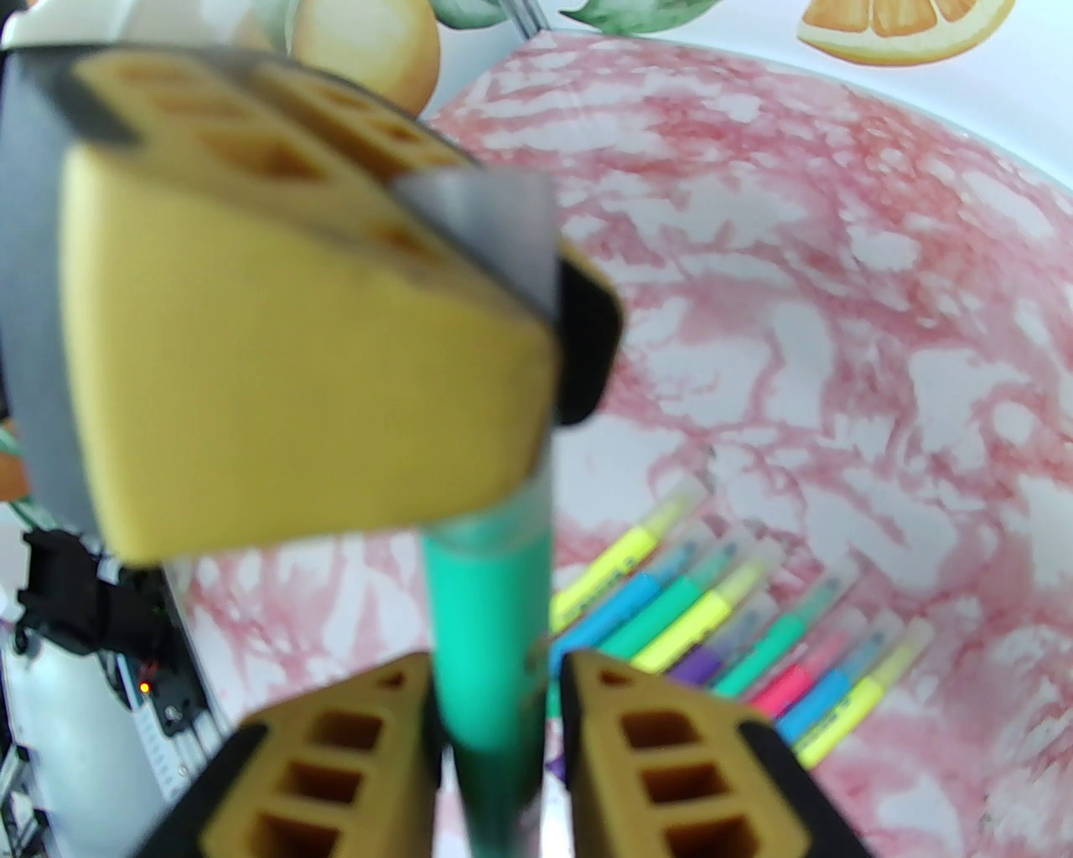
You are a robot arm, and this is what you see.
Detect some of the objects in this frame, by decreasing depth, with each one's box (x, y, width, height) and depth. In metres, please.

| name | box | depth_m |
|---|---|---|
| yellow highlighter | [551, 475, 160, 159] | 0.254 |
| blue highlighter | [549, 519, 166, 159] | 0.241 |
| yellow highlighter | [631, 539, 154, 134] | 0.222 |
| purple highlighter | [666, 592, 111, 94] | 0.214 |
| pink highlighter | [749, 608, 118, 112] | 0.189 |
| blue highlighter | [775, 611, 129, 135] | 0.180 |
| yellow highlighter | [795, 618, 139, 151] | 0.171 |

